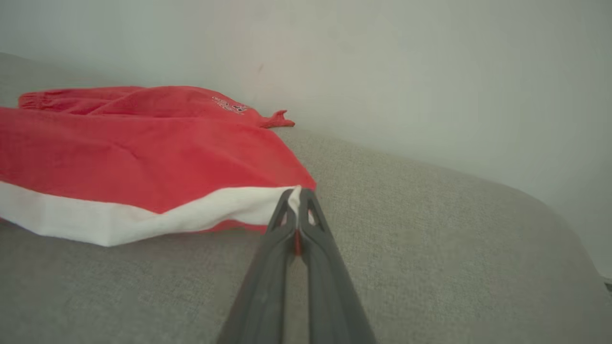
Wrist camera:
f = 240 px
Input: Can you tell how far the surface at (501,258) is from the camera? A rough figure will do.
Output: about 8 in
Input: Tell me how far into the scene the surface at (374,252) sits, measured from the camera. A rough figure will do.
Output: about 7 in
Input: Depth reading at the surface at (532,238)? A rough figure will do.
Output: about 9 in
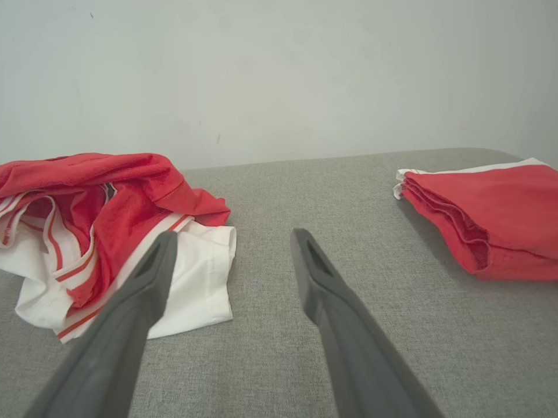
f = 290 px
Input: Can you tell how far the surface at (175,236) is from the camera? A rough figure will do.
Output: about 4 in
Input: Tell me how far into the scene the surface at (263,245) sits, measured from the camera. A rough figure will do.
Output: about 10 in
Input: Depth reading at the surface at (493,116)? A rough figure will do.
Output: about 23 in
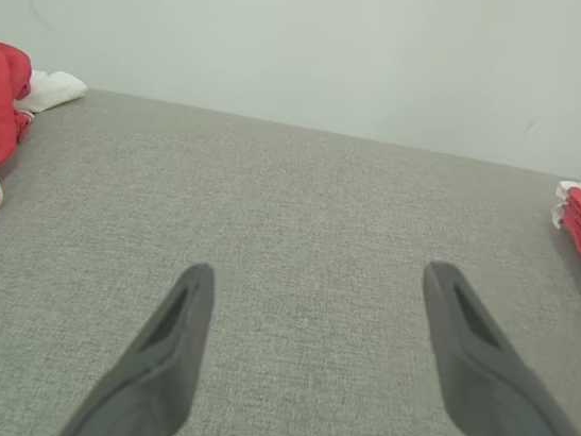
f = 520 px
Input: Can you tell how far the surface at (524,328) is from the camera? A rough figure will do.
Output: about 10 in
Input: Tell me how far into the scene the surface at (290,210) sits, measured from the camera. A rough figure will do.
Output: about 13 in
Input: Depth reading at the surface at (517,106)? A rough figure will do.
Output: about 24 in
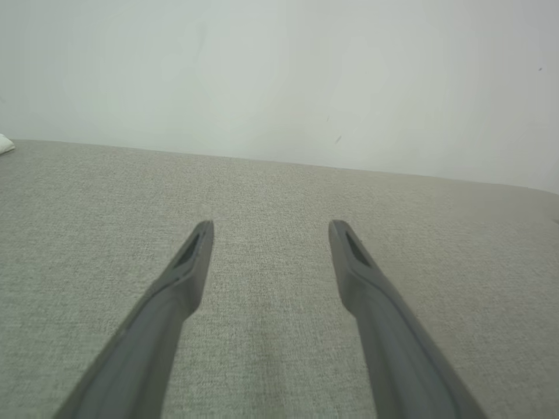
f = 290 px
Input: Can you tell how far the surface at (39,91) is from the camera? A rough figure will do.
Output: about 17 in
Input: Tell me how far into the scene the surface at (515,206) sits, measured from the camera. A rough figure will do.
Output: about 16 in
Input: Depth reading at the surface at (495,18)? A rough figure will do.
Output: about 20 in
